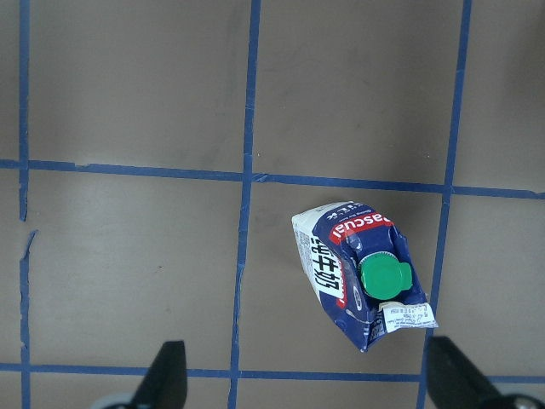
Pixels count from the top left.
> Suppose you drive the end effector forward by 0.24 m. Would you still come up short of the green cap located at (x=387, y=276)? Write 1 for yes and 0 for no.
0
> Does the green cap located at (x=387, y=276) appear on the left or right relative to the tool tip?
right
